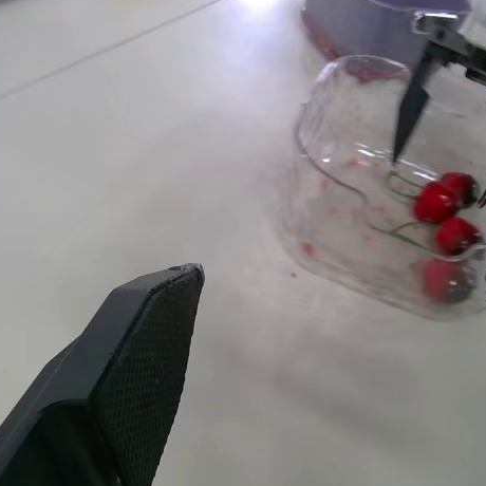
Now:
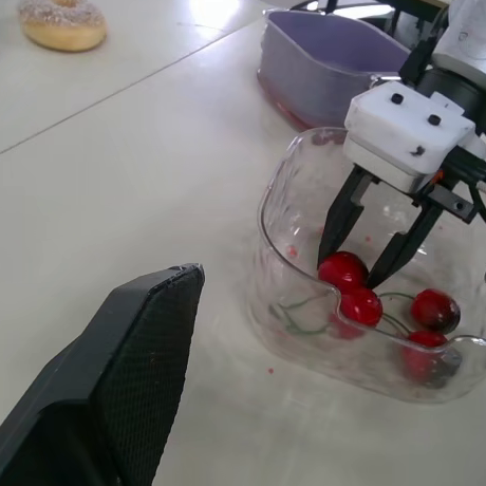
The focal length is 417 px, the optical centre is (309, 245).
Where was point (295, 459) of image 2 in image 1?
[314, 353]
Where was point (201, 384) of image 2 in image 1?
[232, 283]
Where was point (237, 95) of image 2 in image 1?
[279, 32]
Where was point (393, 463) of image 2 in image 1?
[405, 368]
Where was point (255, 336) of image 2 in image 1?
[284, 248]
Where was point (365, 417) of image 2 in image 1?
[382, 327]
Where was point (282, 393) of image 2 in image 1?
[306, 299]
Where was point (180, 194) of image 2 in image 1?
[220, 120]
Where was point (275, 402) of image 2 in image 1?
[299, 305]
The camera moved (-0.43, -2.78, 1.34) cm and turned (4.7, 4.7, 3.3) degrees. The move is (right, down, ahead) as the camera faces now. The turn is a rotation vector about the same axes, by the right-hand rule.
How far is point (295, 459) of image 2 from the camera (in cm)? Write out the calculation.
Match in image 1: (314, 353)
Lens distortion: small
Without the rotation = (314, 353) rotated by (-4.7, -4.7, -3.3) degrees = (287, 391)
Disparity in y = 391 − 459 = -68 px
Pixels from centre = 391 − 245 = 146 px
Depth = (focal length × move down − pixels from centre × move ahead) / disparity = (417 × (-2.78) − 146 × 1.34) / (-68) = (-1159.26 − 195.64) / (-68) = -1354.9 / (-68) = 19.9 cm
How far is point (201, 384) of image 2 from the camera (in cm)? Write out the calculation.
Match in image 1: (232, 283)
Lens distortion: small
Without the rotation = (232, 283) rotated by (-4.7, -4.7, -3.3) degrees = (198, 324)
Disparity in y = 324 − 384 = -60 px
Pixels from centre = 324 − 245 = 79 px
Depth = (focal length × move down − pixels from centre × move ahead) / disparity = (417 × (-2.78) − 79 × 1.34) / (-60) = (-1159.26 − 105.86) / (-60) = -1265.12 / (-60) = 21.1 cm
